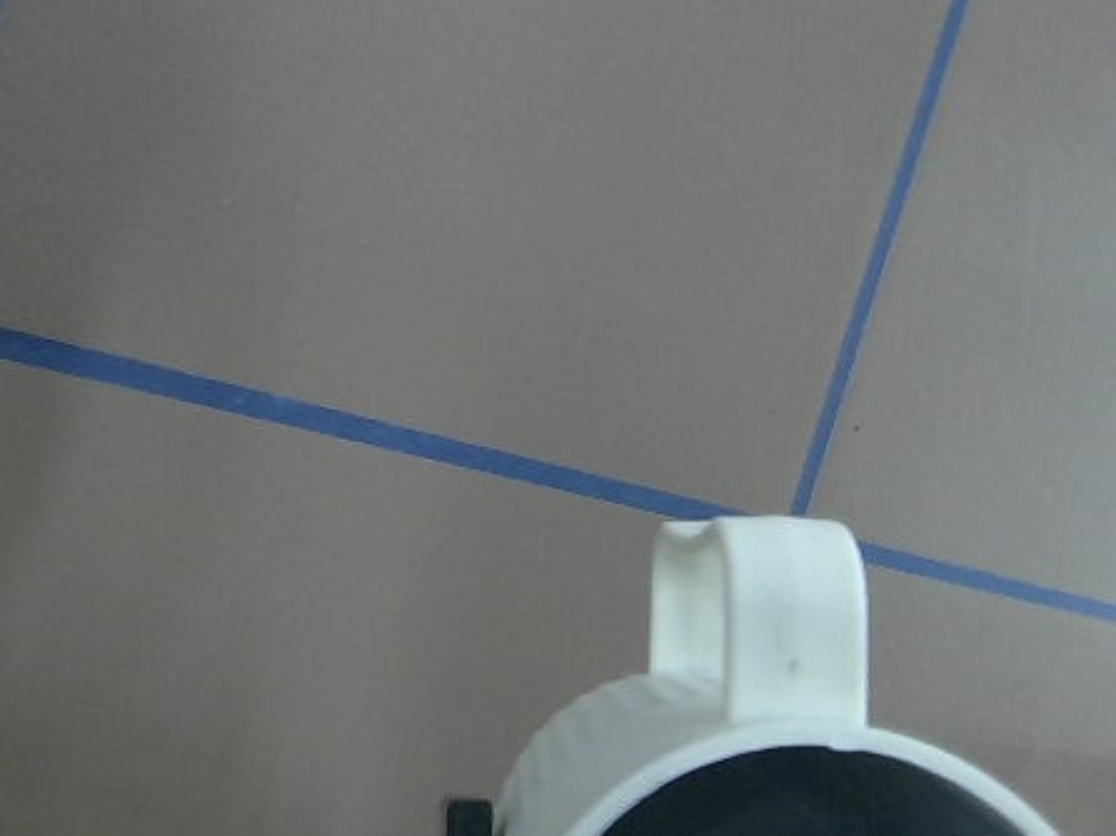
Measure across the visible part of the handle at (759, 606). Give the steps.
Real size ≈ 2.6 cm
Edge pixels: (756, 718), (763, 519)
Apparent size = √((763 - 756)² + (718 - 519)²) = 199 px
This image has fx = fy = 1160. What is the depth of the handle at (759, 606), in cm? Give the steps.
Depth = focal length × real size / apparent size = 1160 × 2.6 / 199 = 15.2 cm
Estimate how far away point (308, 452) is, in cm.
42.3
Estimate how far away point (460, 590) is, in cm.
46.7
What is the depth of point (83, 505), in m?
0.389
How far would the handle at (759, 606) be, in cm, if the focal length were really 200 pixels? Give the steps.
Depth = focal length × real size / apparent size = 200 × 2.6 / 199 = 2.6 cm
